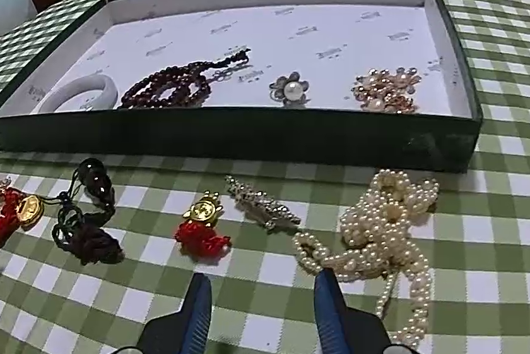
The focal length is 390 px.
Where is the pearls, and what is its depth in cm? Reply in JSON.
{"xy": [390, 242], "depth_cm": 14.3}
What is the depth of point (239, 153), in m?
0.201
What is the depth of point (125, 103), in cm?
24.7
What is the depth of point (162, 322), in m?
0.094
